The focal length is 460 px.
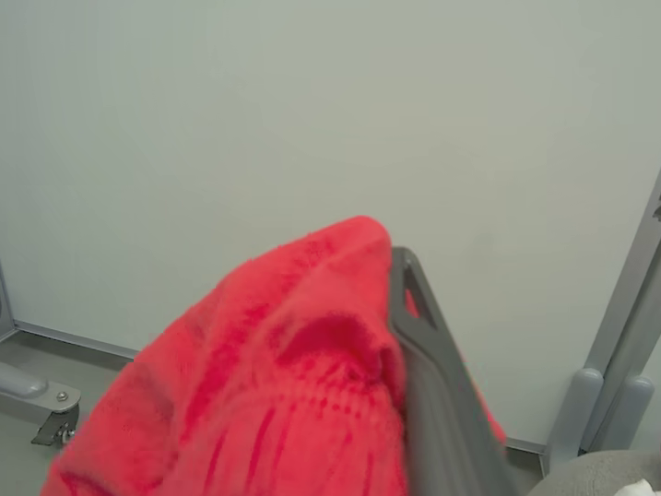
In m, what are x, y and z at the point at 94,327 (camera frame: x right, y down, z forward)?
(-0.425, 0.145, 0.845)

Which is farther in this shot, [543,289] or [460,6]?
[543,289]

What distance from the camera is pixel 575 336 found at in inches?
23.77

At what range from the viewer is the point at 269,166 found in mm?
633

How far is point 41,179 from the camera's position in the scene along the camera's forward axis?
74.7cm

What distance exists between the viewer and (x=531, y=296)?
599 mm

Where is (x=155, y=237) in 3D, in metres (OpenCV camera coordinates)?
(-0.273, -0.017, 0.731)

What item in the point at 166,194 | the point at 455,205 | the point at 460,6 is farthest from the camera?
the point at 166,194

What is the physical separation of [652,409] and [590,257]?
272 millimetres

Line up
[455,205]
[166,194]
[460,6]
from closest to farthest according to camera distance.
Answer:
[460,6] < [455,205] < [166,194]

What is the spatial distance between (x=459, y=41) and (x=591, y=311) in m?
0.393

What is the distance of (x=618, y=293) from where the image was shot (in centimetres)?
56.6

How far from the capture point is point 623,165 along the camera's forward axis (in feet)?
1.662

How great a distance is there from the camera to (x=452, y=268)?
2.024ft

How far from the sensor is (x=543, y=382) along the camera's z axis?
64.3 centimetres

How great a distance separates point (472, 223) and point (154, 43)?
1.570 ft

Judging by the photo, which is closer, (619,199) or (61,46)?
(619,199)

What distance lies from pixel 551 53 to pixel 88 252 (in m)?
0.749

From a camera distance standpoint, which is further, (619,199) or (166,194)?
(166,194)

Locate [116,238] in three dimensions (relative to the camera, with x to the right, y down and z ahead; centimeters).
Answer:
(-34.2, -1.6, 75.3)

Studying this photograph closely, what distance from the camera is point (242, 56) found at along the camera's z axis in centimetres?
58.2

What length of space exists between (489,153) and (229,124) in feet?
1.139

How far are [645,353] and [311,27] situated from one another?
0.624 m
